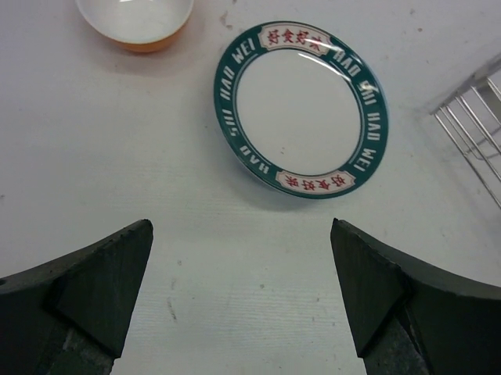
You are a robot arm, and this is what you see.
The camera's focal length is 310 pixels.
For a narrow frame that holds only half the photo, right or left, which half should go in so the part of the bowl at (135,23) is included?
left

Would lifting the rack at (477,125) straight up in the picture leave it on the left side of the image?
no

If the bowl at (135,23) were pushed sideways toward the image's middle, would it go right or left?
right

